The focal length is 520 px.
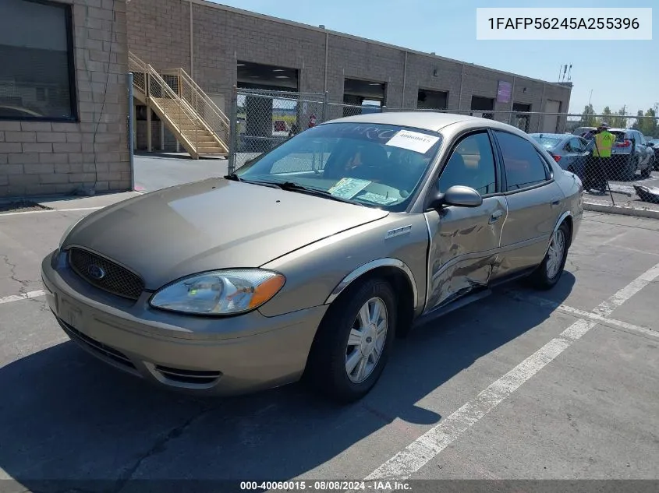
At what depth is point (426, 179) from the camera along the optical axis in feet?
11.5

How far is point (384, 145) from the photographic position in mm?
3832

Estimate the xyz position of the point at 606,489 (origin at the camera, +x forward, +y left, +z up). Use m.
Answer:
(2.53, -1.35, -1.18)

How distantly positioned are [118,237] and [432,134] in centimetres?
229

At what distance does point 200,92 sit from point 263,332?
18.8 meters

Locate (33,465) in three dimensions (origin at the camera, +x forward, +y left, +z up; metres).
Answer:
(2.43, 1.39, -1.03)

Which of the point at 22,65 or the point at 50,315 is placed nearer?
the point at 50,315

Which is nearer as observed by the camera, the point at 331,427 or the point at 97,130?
the point at 331,427

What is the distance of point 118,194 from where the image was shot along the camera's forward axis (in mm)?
9156

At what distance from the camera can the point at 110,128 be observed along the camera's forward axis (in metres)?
9.07

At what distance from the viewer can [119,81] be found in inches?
354

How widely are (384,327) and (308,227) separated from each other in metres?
0.84

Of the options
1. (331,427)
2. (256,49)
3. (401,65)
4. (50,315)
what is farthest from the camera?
(401,65)

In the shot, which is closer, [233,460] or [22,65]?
[233,460]

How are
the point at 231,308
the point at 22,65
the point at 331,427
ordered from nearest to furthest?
the point at 231,308 → the point at 331,427 → the point at 22,65

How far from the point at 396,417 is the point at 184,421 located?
1192 millimetres

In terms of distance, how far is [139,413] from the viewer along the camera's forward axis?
2.87 metres

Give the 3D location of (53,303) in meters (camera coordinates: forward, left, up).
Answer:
(2.96, 1.58, -0.33)

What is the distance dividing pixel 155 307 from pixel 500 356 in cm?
261

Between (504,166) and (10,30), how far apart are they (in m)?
7.76

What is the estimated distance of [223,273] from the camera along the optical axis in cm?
249

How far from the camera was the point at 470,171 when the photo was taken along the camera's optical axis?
3.98 meters

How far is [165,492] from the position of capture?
7.57ft
